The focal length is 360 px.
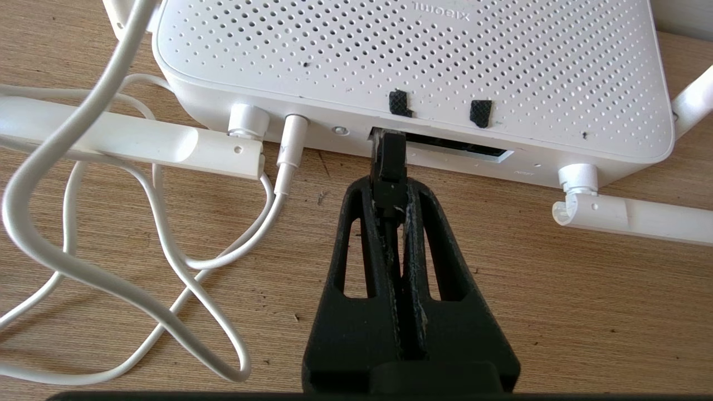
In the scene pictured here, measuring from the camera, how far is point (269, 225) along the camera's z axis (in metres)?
0.13

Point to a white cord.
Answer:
[66,223]

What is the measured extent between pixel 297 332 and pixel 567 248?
0.12 m

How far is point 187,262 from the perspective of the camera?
127mm

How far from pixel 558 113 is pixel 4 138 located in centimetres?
19.5

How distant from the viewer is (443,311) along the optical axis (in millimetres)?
81

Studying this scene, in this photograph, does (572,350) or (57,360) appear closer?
(57,360)

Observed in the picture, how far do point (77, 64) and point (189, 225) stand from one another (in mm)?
88

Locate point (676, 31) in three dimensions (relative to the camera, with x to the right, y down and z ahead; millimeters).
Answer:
(194, -109, 221)

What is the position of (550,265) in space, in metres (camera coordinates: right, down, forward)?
(0.085, 0.025, 0.162)

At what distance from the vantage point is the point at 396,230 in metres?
0.12

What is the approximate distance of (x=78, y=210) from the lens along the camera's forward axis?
5.50 inches

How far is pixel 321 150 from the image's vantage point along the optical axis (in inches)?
6.29

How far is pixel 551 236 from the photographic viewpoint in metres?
0.17

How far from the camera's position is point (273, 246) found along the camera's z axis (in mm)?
146

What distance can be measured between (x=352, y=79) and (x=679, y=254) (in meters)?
0.18

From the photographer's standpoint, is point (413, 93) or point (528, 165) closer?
point (413, 93)
